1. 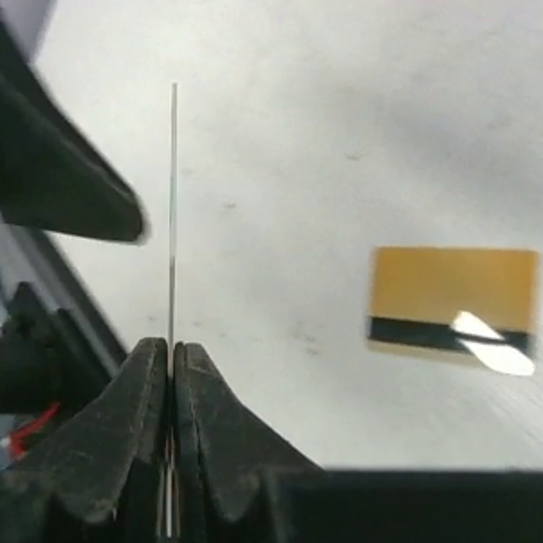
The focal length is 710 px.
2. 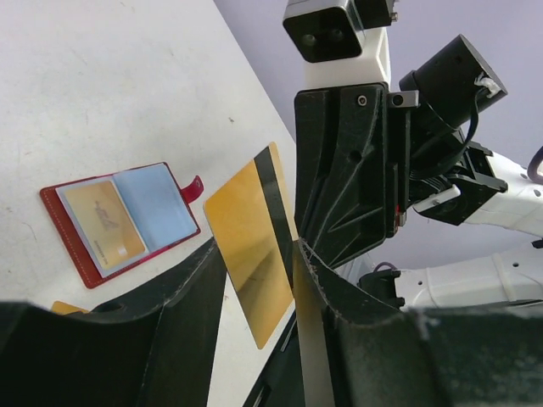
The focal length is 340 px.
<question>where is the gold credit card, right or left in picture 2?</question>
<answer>left</answer>
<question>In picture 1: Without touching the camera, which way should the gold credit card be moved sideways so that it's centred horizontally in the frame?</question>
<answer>left</answer>
